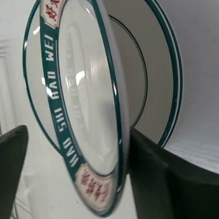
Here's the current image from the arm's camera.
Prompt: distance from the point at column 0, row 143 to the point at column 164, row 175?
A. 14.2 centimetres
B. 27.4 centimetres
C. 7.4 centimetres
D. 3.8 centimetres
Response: C

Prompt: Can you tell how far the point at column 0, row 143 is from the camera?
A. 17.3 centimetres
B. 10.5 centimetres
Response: B

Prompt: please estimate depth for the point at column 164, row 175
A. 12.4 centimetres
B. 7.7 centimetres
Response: B

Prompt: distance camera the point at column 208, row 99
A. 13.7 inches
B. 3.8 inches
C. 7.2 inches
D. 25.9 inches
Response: C

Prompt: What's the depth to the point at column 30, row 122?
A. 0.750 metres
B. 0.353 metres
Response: B

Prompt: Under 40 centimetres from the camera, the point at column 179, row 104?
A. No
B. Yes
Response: B

